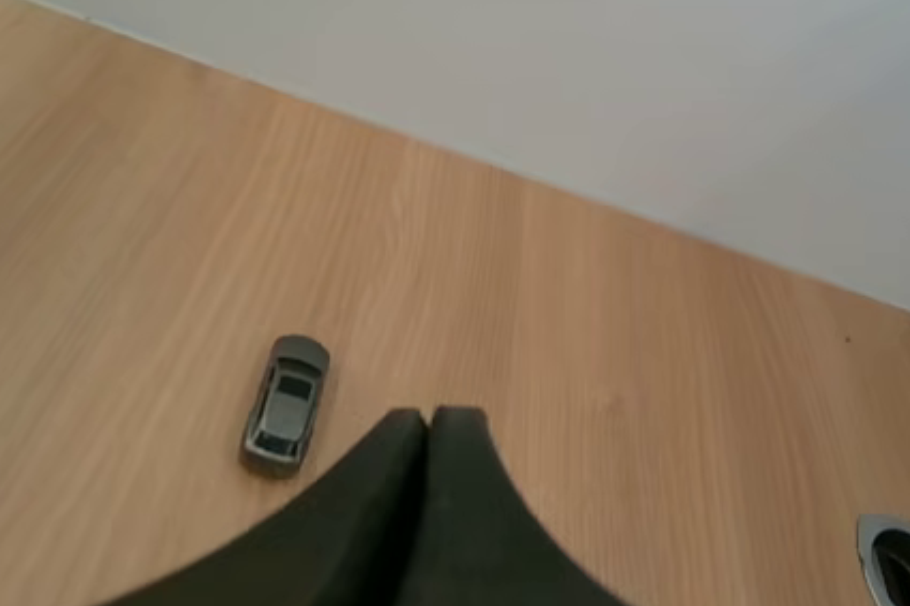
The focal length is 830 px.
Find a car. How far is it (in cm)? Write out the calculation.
Position in the image: (281, 418)
Edges: (258, 397), (316, 414)
Span in pixels = sqrt((316 - 258)^2 + (414 - 397)^2) = 60 px
True span: about 2.4 cm
Depth = focal length * true span / span in pixels = 830 * 2.4 / 60 = 33.2 cm
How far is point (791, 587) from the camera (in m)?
0.399
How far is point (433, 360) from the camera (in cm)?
41.0
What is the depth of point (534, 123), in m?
0.521
